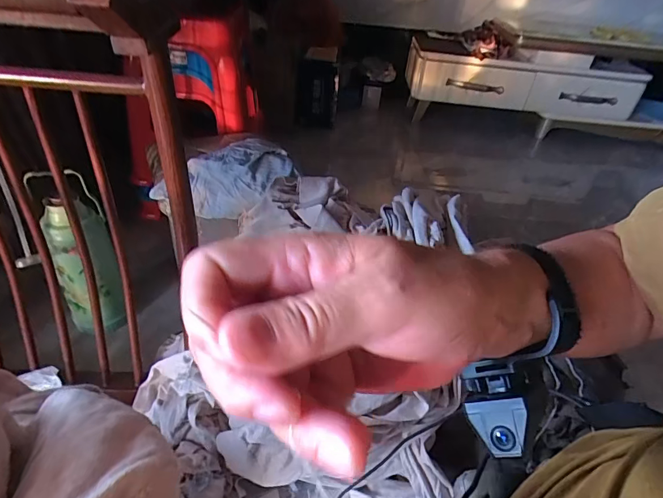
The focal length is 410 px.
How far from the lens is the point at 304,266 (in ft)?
0.50

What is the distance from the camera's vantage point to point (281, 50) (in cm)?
137.0

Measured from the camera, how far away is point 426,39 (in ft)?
4.57

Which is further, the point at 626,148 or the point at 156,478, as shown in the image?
the point at 626,148

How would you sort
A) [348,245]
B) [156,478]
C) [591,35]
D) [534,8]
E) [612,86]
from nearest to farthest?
[348,245]
[156,478]
[534,8]
[591,35]
[612,86]

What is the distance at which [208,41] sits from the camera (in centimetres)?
94.7

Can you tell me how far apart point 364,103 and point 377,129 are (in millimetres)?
118

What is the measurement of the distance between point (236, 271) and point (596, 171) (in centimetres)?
190.5

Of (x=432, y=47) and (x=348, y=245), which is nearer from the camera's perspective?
(x=348, y=245)

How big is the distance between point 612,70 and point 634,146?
354 mm

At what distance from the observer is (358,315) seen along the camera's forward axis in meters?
0.14

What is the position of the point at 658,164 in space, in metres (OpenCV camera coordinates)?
(1.314, -0.340, 1.638)

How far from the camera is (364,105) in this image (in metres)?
1.69

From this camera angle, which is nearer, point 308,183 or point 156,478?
point 156,478

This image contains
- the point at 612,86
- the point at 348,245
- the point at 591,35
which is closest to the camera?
the point at 348,245

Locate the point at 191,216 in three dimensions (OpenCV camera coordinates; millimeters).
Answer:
(-239, -55, 694)

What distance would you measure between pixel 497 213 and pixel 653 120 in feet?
2.32

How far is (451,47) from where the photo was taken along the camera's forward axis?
1.37m

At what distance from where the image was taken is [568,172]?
5.458 ft

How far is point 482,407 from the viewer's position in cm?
21.2

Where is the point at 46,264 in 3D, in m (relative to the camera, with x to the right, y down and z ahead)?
(-0.500, 0.026, 0.717)

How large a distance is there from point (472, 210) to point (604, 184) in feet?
1.70

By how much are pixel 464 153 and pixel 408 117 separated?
30.1cm
